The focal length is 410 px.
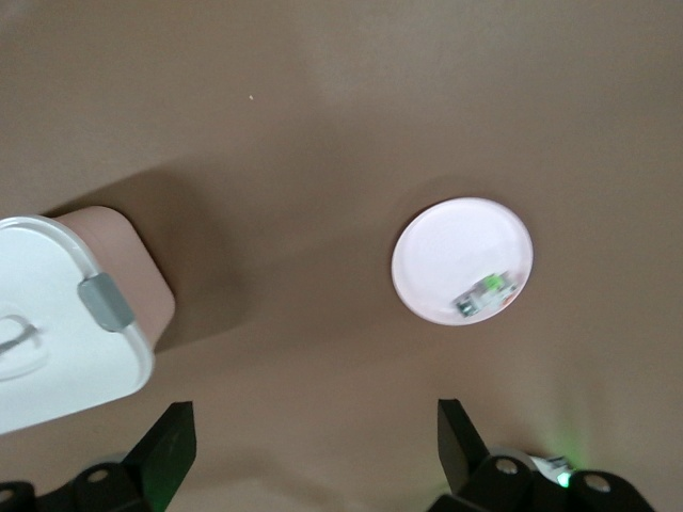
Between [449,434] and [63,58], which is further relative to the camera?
[63,58]

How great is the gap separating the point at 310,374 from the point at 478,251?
0.323m

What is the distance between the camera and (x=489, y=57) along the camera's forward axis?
1.553 feet

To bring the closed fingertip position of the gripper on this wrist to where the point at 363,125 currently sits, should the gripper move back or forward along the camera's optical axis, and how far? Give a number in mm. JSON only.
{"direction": "forward", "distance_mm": 347}

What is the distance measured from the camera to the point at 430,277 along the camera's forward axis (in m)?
0.578

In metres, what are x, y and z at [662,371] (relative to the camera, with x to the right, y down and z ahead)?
(0.483, 0.173, 0.620)

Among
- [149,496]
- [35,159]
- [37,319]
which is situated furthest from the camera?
[35,159]

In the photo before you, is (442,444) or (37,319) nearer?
(442,444)

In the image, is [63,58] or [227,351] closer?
[63,58]

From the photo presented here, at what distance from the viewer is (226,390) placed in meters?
0.682

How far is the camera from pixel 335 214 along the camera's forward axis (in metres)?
0.557

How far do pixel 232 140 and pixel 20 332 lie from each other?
0.332 metres

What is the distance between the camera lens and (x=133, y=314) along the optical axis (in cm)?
46.8

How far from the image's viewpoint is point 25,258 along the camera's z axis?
43.0 cm

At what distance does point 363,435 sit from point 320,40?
60.4 cm

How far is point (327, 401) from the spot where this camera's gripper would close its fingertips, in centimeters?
54.4

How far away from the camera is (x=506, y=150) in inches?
20.17

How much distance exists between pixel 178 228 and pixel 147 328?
14.5cm

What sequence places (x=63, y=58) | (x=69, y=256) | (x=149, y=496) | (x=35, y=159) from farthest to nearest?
(x=35, y=159), (x=63, y=58), (x=69, y=256), (x=149, y=496)

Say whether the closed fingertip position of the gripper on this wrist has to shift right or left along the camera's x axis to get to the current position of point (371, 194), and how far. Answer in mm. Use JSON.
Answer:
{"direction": "right", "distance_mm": 48}

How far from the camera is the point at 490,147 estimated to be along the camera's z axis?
512 mm

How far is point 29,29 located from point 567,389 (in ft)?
2.900

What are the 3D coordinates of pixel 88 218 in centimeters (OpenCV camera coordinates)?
(-31.1, -4.8, 49.8)

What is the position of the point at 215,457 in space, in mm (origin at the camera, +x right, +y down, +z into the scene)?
(-233, 361, 743)

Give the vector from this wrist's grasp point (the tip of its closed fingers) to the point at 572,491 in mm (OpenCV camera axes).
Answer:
(65, -5, -68)

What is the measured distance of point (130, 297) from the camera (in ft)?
1.625

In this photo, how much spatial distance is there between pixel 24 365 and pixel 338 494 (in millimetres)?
558
